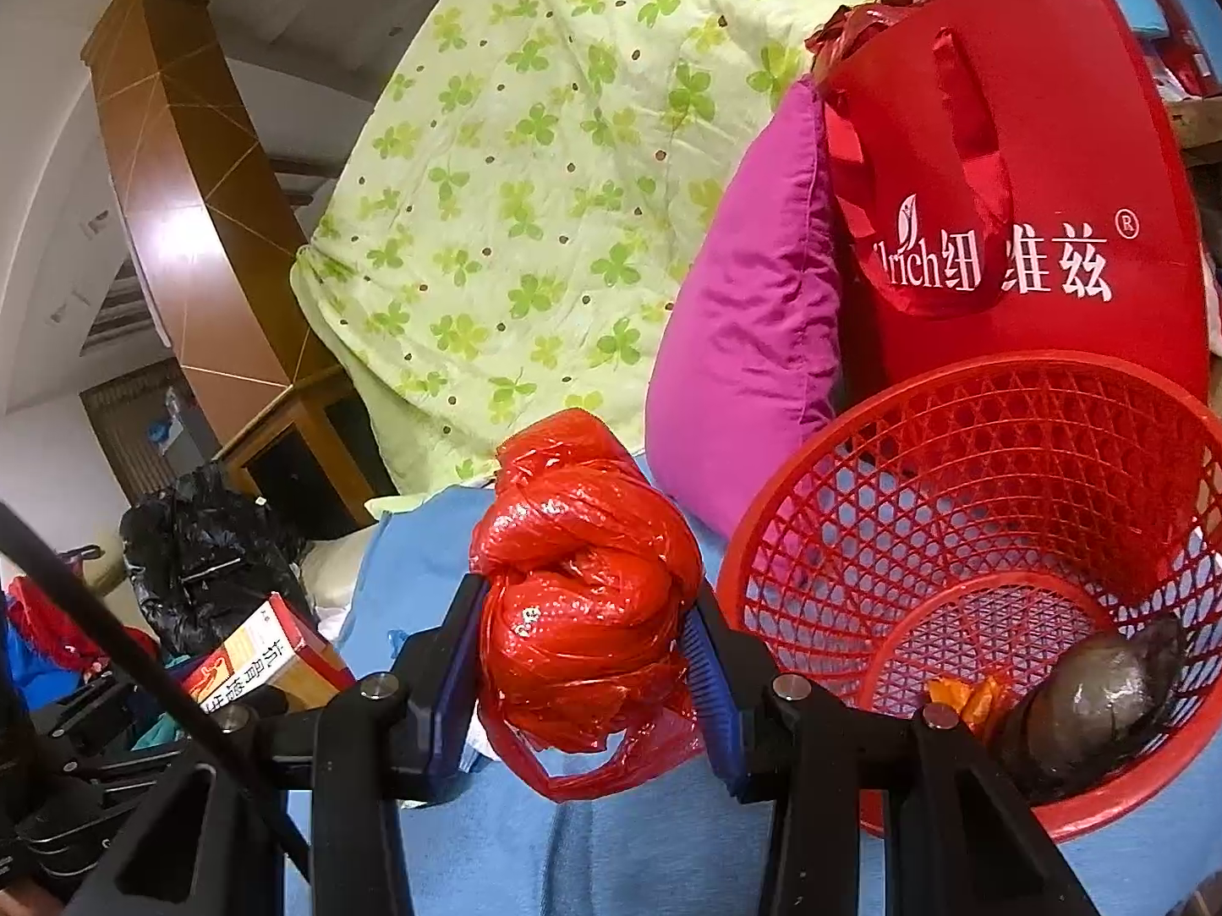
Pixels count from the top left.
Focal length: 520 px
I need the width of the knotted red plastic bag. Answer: 4.2 cm.
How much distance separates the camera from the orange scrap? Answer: 18.4 cm.
